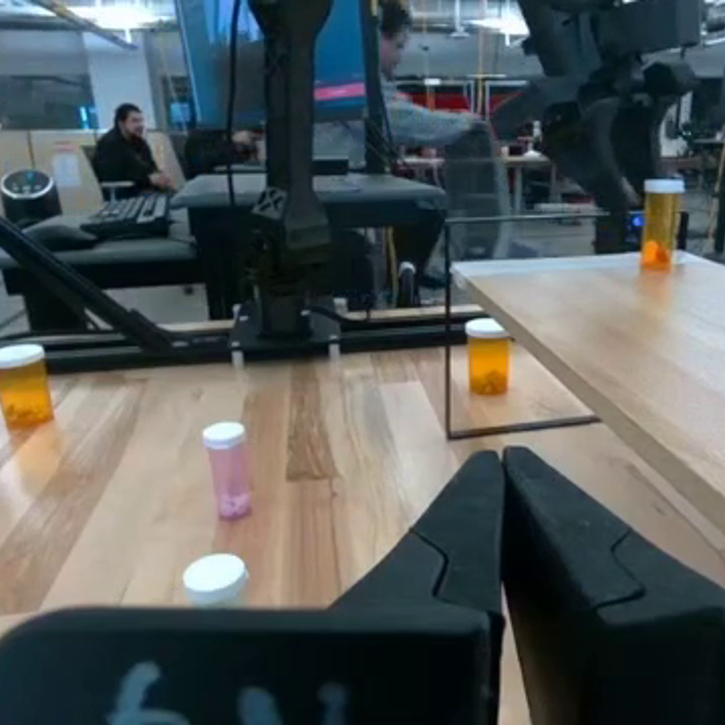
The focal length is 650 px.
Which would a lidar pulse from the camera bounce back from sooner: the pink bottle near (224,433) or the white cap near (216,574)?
the white cap
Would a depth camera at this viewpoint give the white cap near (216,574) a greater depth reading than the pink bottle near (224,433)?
no
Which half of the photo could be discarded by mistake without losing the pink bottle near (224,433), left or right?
right
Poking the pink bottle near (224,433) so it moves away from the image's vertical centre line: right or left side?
right
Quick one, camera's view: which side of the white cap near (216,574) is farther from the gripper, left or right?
left
